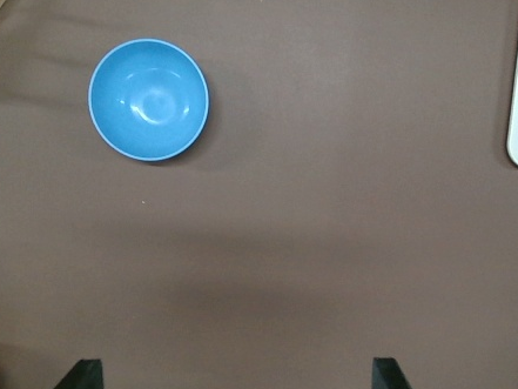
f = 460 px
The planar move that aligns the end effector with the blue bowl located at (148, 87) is 5.2 in to the left and 6.2 in up.
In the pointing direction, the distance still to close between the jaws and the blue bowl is 15.4 in.
